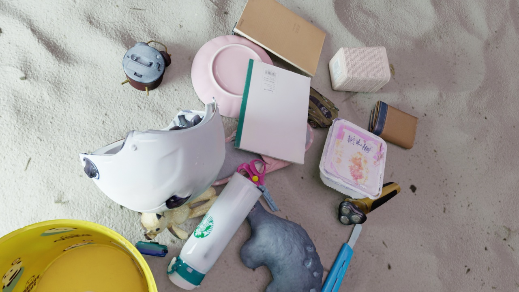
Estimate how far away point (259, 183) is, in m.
0.74
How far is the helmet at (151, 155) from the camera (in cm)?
63.7
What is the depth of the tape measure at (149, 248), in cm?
67.1
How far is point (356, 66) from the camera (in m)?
0.83
